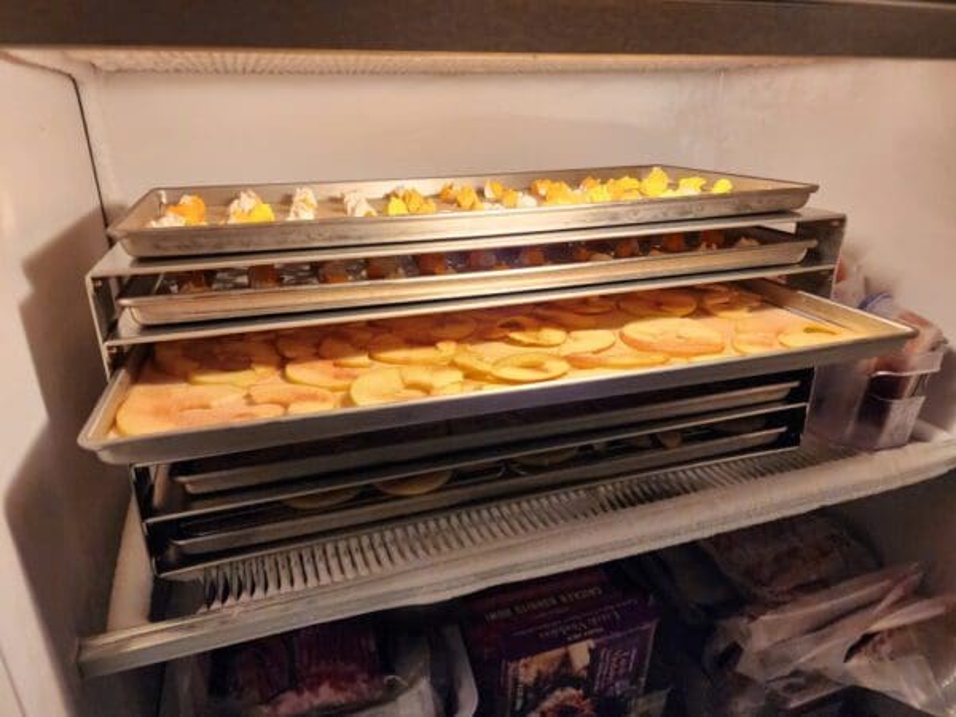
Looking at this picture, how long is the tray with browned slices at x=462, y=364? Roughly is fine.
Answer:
around 443 mm
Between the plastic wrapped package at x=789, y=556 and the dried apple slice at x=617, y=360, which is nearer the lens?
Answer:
the dried apple slice
